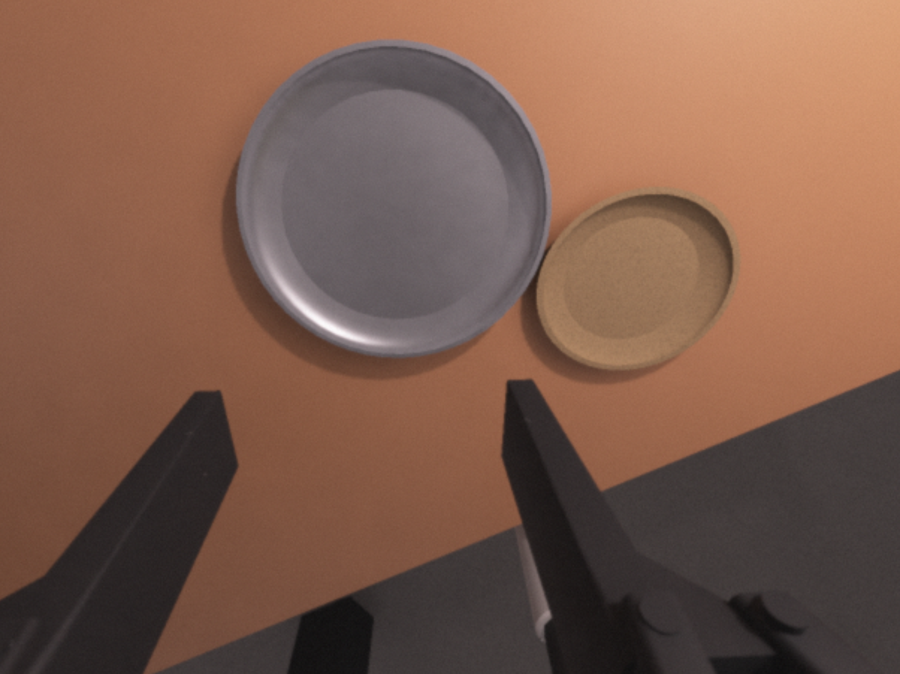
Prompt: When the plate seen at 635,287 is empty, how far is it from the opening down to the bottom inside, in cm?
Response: 1 cm

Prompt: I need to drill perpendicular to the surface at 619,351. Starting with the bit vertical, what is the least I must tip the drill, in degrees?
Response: 25°

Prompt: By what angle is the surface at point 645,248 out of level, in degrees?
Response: 0°

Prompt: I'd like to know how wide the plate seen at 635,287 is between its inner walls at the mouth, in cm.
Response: 14 cm

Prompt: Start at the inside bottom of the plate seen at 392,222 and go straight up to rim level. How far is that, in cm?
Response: 2 cm

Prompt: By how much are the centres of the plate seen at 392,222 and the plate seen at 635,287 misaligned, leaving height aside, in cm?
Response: 19 cm

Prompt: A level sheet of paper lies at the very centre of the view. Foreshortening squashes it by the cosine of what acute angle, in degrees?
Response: 28°

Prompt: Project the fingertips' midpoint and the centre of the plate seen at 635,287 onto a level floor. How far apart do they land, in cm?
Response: 18 cm

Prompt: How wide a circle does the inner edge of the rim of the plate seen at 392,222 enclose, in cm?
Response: 21 cm

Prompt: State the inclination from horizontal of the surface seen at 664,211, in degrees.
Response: 21°

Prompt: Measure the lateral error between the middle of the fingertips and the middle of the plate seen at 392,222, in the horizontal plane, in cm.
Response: 1 cm

